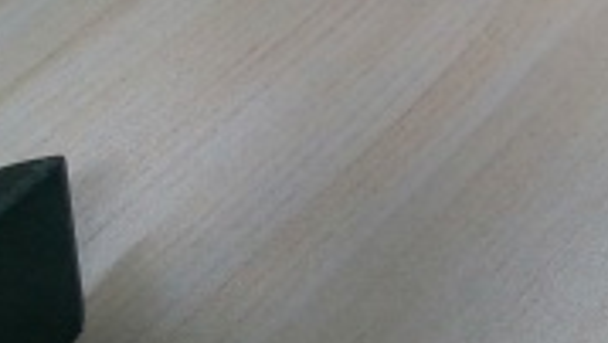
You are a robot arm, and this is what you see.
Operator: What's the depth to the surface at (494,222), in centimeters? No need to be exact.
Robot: 10
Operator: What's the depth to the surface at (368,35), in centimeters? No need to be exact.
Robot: 12
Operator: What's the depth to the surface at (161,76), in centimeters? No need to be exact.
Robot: 12
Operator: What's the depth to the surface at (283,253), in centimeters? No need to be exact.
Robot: 11
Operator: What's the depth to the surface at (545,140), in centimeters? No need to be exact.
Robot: 11
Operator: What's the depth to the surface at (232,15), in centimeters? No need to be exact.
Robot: 12
